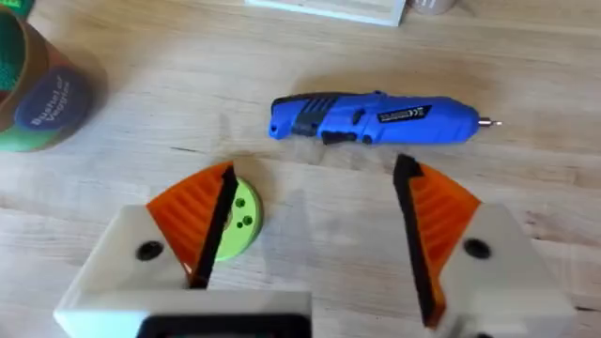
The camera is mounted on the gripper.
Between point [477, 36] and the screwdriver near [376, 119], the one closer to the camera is the screwdriver near [376, 119].
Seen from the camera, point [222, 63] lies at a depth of 399 millimetres.
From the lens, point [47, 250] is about 366 millimetres away.
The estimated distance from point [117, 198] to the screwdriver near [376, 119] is 286 millimetres.
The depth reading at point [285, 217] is 353 millimetres.
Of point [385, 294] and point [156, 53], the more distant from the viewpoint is point [156, 53].
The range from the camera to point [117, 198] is 373 millimetres.
